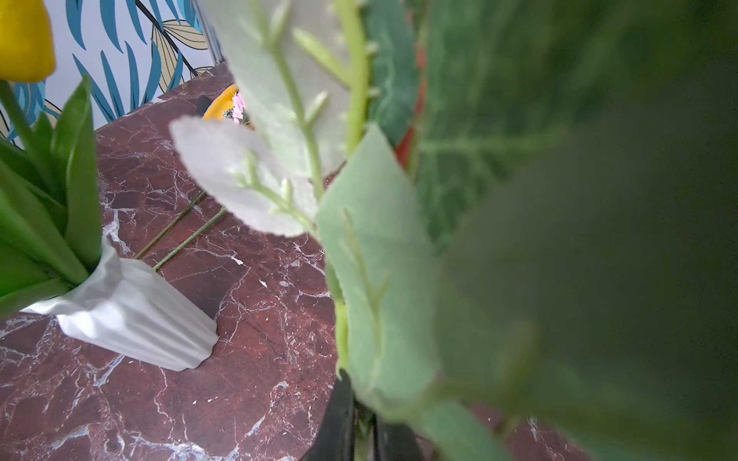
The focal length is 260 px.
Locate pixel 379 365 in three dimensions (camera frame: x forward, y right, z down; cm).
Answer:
(7.0, 0.4, 3.5)

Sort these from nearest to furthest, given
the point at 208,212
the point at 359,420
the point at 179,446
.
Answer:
the point at 359,420, the point at 179,446, the point at 208,212

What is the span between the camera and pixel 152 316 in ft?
0.682

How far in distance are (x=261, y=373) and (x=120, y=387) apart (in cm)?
14.8

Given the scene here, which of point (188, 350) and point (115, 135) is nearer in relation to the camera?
point (188, 350)

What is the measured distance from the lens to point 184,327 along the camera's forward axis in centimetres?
25.2

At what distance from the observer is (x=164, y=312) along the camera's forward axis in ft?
0.724

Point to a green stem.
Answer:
(342,330)

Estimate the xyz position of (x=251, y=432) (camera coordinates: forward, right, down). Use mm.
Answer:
(271, -117, 201)

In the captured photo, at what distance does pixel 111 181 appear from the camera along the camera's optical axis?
0.437 m

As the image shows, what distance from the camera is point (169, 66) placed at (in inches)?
24.95

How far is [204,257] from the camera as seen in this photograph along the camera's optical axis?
374mm

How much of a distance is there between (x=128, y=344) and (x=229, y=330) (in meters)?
0.126

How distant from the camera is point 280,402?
0.287 meters

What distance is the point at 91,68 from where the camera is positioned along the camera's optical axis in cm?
51.4

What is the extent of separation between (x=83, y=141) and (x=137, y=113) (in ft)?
1.785

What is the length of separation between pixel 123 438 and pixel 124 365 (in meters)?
0.069

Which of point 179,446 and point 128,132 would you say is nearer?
point 179,446
